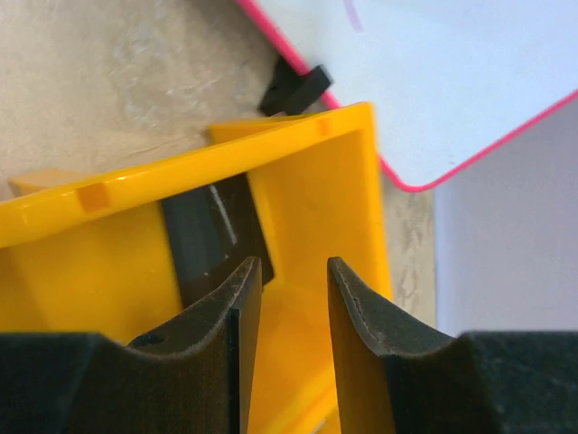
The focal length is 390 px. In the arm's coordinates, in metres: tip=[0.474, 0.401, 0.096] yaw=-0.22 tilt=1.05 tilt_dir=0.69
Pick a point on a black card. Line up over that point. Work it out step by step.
Black card: pixel (200, 237)
Spot straight below the gripper: (187, 239)
Error right in the image ≈ 0.007 m
Error up in the image ≈ 0.000 m
Image right, in the arm's axes = (cos(yaw), sin(yaw)) = (cos(-0.22), sin(-0.22)) = (0.976, -0.218)
Image up, in the arm's axes = (-sin(yaw), cos(yaw)) = (0.218, 0.976)
Move = error right * image right + error up * image up = 0.007 * (0.976, -0.218) + 0.000 * (0.218, 0.976) = (0.007, -0.002) m
New position = tip + move = (0.474, 0.401) + (0.007, -0.002) = (0.481, 0.399) m
Length of the move = sqrt(0.007^2 + (-0.002)^2) = 0.007 m
Already lined up (within 0.02 m)? 0.007 < 0.02, so yes
